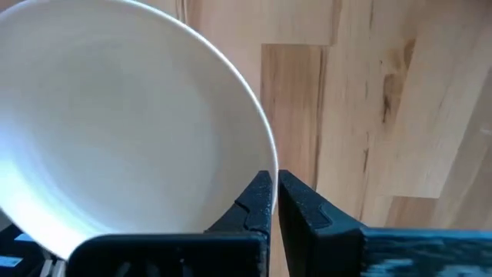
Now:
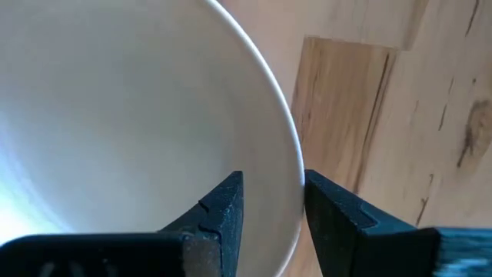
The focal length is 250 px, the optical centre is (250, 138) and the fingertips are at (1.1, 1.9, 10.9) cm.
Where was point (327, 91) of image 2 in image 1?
[285, 81]
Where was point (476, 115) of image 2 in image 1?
[387, 85]
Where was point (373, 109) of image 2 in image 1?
[318, 90]
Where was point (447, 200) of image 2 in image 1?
[381, 148]
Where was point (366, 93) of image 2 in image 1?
[312, 79]
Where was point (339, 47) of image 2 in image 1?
[287, 49]
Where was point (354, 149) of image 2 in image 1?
[311, 121]
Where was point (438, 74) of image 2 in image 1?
[357, 60]
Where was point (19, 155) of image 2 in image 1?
[43, 160]
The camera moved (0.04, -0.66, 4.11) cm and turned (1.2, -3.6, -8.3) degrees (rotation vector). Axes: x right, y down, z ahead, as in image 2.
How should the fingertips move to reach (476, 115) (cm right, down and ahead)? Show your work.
Match in image 1: (387, 85)
Lens distortion: small
Corrected for the turn = (387, 85) rotated by (-1.2, 3.6, 8.3) degrees = (414, 111)
Shift in x = 414 - 476 = -62 px
Pixels from centre = 414 - 250 = 164 px
Depth = (focal length * move right - pixels from centre * move ahead) / shift = (250 * 0.04 - 164 * 4.11) / (-62) = (10 - 674.04) / (-62) = -664.04 / (-62) = 10.7 cm
Right of the camera = (x - centre x) * depth / focal length = (476 - 250) * 10.7 / 250 = 9.7 cm
Down from the camera = (y - centre y) * depth / focal length = (115 - 138) * 10.7 / 250 = -1.0 cm
Offset = (right, down, depth) - fingertips = (9.7, -1.0, 10.7) - (1.1, 1.9, 10.9) = (8.6, -2.9, -0.2) cm
Would closing now pinch that exact spot? no
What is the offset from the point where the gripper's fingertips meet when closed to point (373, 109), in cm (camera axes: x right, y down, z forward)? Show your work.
Match in image 1: (318, 90)
Lens distortion: small
Corrected for the turn = (318, 90) rotated by (-1.2, 3.6, 8.3) degrees = (341, 106)
Shift in x = 341 - 373 = -32 px
Pixels from centre = 341 - 250 = 91 px
Depth = (focal length * move right - pixels from centre * move ahead) / shift = (250 * 0.04 - 91 * 4.11) / (-32) = (10 - 374.01) / (-32) = -364.01 / (-32) = 11.4 cm
Right of the camera = (x - centre x) * depth / focal length = (373 - 250) * 11.4 / 250 = 5.6 cm
Down from the camera = (y - centre y) * depth / focal length = (109 - 138) * 11.4 / 250 = -1.3 cm
Offset = (right, down, depth) - fingertips = (5.6, -1.3, 11.4) - (1.1, 1.9, 10.9) = (4.5, -3.2, 0.5) cm
Would closing now pinch that exact spot? no
